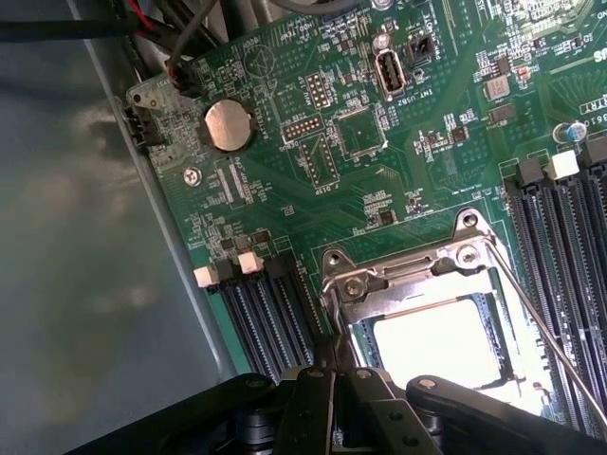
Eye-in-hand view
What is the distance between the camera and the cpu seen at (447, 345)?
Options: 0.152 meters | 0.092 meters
0.152 meters
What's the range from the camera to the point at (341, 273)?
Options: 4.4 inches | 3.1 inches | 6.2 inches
6.2 inches
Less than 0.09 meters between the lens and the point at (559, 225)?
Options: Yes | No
No
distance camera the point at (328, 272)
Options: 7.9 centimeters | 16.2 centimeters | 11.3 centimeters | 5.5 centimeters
16.2 centimeters
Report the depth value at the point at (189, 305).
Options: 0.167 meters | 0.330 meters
0.167 meters
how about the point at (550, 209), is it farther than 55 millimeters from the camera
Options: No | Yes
Yes
